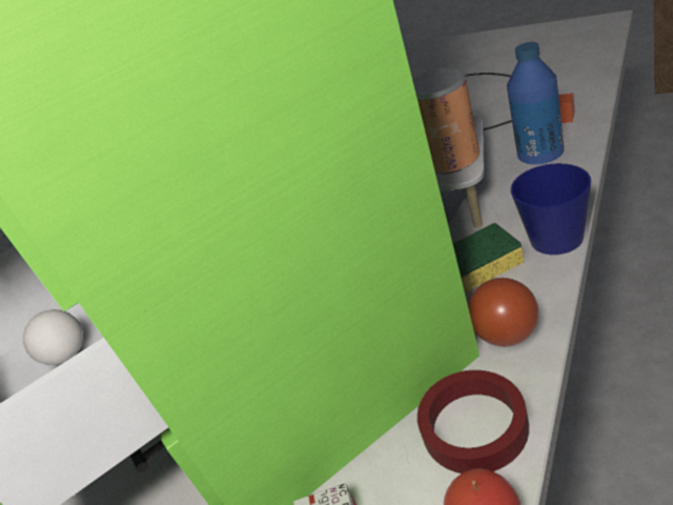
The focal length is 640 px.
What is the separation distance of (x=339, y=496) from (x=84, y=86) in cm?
37.3

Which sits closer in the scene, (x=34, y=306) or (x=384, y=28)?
(x=384, y=28)

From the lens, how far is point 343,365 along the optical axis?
55.4 cm

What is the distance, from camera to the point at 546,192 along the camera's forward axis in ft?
2.525

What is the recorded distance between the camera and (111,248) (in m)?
0.402

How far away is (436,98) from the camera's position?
73.8 cm

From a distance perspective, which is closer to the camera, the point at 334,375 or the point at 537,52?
the point at 334,375

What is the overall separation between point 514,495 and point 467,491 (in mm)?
37

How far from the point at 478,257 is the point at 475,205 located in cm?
9.6

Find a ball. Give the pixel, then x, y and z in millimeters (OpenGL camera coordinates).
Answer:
(504, 311), at (161, -57, -618)

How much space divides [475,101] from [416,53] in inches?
12.15

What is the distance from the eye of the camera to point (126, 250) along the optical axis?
0.408m

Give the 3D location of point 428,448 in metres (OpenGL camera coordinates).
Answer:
(0.083, -0.177, -0.579)

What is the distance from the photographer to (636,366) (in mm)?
1375

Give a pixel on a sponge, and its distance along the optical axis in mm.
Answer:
(486, 255), 736 mm

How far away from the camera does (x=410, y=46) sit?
1400mm

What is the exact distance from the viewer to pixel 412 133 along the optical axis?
50.3 cm

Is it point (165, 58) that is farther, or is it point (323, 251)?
point (323, 251)

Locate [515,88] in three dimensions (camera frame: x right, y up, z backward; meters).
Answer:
(0.237, 0.216, -0.848)
